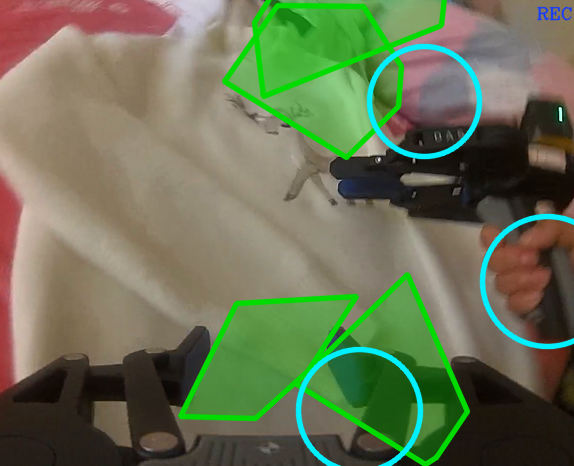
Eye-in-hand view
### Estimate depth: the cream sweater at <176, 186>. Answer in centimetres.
Approximately 25.6 centimeters.

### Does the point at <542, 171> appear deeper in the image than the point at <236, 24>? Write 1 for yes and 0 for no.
0

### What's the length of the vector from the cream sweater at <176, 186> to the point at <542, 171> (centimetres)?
Approximately 25.6 centimeters.

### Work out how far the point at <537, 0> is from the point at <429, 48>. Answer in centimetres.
Approximately 142.0 centimeters.

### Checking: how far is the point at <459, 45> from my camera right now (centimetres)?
Approximately 50.8 centimeters.

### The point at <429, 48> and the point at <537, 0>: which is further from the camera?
The point at <537, 0>.

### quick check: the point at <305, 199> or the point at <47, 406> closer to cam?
The point at <47, 406>.

